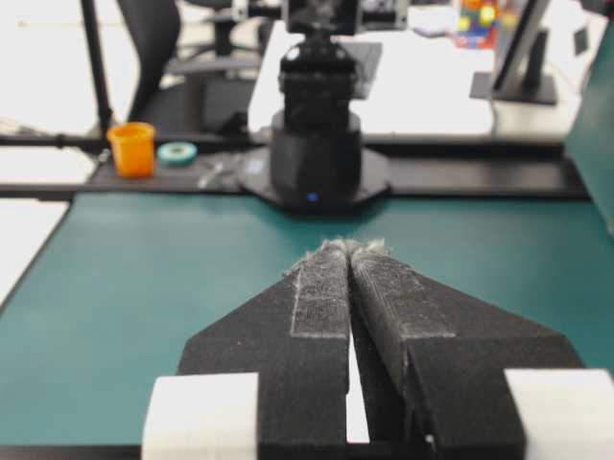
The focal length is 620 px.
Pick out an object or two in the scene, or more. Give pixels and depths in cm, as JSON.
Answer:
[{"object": "orange cup", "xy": [130, 148], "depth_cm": 74.8}]

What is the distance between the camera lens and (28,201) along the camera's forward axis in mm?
735

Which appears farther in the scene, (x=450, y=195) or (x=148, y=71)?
(x=148, y=71)

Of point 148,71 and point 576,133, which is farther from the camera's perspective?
point 148,71

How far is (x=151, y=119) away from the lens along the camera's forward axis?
1335 mm

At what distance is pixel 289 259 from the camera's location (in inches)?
25.79

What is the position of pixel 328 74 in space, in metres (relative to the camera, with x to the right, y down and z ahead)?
(0.026, -0.171, 0.645)

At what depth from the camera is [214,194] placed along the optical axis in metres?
0.757

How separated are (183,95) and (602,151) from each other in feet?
3.268

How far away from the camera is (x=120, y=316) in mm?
573

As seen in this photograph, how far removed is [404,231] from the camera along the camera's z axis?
701 millimetres

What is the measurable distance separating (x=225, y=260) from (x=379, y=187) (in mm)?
200

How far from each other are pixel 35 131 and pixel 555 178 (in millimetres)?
690

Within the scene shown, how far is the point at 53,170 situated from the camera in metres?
0.780

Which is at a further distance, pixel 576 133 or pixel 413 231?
pixel 576 133

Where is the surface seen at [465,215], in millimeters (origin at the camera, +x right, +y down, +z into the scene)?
(191, -28, 734)

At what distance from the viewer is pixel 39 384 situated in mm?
503

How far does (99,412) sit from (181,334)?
101mm
